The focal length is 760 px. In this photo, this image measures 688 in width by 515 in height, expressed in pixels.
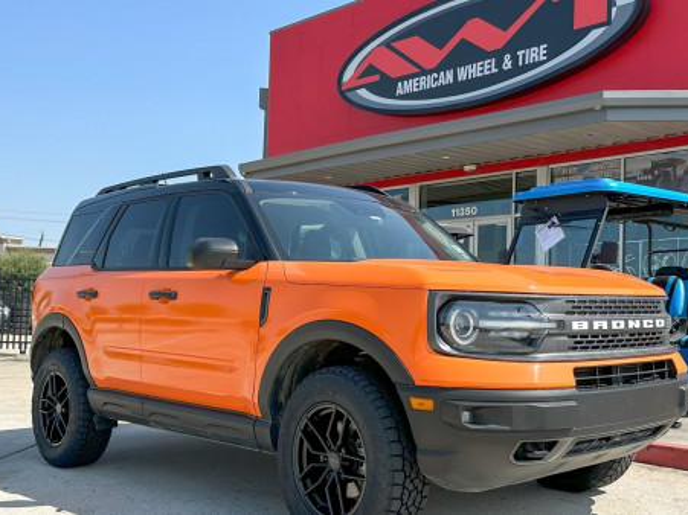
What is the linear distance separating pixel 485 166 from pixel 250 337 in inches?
505

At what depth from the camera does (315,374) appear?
147 inches

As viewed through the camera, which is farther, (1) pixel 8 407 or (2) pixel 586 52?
(2) pixel 586 52

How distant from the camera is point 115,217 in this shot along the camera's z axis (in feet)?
18.9

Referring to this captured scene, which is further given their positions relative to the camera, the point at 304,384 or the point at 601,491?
the point at 601,491

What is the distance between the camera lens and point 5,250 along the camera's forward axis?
73934 millimetres

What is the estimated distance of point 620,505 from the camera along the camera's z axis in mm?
4462

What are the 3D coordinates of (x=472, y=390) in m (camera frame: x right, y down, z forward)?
(0.54, 0.56, 3.19)

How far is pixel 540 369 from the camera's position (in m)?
3.27

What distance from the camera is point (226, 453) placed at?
603 centimetres

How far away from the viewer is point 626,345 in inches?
147

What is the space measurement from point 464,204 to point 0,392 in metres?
10.2

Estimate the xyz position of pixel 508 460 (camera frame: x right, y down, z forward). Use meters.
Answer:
(0.70, 0.87, 3.24)

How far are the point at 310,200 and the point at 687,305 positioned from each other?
5087 mm

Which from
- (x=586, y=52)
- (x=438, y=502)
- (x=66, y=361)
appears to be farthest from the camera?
(x=586, y=52)

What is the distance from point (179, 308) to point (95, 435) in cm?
144

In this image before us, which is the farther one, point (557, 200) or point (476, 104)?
point (476, 104)

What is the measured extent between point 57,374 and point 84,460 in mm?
680

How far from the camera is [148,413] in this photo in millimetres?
4790

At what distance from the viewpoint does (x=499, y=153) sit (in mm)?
14904

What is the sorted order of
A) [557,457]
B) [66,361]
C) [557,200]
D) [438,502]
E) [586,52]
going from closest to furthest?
1. [557,457]
2. [438,502]
3. [66,361]
4. [557,200]
5. [586,52]

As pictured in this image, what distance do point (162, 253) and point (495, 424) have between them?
2750 mm

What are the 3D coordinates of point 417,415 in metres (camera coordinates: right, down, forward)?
(0.31, 0.68, 3.27)
